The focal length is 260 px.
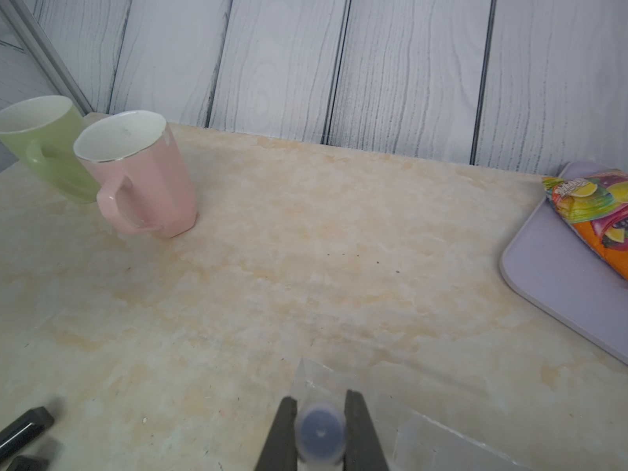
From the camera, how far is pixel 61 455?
7.38 inches

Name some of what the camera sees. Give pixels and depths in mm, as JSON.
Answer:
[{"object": "pale lilac cylindrical lipstick tube", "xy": [319, 433], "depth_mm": 70}]

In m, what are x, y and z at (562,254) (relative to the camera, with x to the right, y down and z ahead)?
(0.263, 0.020, 0.280)

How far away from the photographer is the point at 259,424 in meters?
0.196

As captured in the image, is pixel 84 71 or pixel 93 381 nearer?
pixel 93 381

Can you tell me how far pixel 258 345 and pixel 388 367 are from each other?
0.115 m

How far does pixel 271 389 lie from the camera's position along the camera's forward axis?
21.1 centimetres

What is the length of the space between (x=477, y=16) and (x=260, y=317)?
386 millimetres

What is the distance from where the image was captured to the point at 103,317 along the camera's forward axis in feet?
0.832

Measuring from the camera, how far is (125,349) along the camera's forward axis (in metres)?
0.234

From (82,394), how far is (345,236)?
27.6cm

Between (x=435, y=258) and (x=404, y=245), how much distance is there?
34 millimetres

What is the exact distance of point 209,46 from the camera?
0.401 meters

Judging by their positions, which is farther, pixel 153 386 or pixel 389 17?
pixel 389 17

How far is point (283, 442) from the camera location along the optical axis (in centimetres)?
6.6

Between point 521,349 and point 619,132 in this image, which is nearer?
point 521,349

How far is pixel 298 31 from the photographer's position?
363mm

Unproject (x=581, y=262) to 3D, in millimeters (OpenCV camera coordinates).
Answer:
(278, 26, 274)
